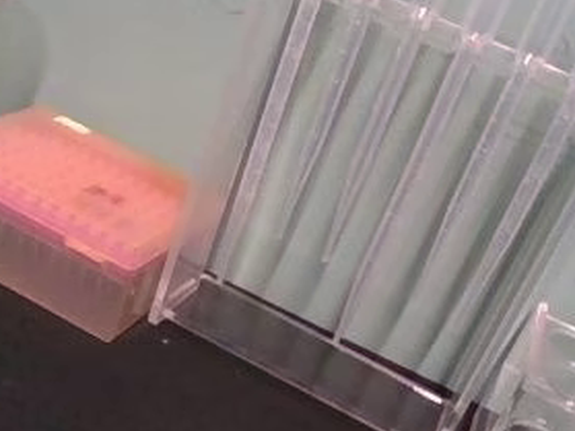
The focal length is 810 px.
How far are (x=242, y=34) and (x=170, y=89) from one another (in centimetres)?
7.1

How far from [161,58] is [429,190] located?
0.510ft

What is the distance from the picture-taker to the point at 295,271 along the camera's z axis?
43.0cm

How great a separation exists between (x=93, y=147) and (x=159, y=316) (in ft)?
0.31

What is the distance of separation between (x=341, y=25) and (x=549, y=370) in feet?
0.61

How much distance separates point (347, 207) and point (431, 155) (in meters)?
0.05

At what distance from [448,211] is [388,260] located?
43 mm

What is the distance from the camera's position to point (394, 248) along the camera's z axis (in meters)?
0.41

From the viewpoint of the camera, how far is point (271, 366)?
15.46 inches

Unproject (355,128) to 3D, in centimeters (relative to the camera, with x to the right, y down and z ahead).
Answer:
(3.3, -4.1, 39.1)

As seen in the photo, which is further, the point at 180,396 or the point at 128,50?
the point at 128,50

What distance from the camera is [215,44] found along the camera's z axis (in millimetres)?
415

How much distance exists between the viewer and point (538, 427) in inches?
14.52

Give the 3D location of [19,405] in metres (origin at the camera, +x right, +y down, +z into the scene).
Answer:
(-0.105, 0.075, 0.322)

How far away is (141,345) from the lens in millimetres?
380

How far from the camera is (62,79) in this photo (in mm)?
453

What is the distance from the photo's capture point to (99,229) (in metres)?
0.36

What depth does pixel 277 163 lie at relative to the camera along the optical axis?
40.9cm

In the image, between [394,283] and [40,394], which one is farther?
[394,283]

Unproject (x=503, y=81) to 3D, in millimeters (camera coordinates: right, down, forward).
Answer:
(95, -59, 355)
